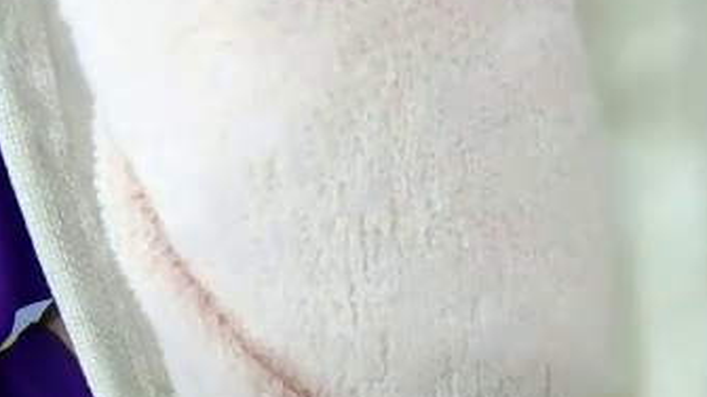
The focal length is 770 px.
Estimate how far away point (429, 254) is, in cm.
8.7
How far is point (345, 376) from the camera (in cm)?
9.0
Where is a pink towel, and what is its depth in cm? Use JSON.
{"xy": [349, 159], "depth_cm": 8.2}
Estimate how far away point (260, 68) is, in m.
0.078
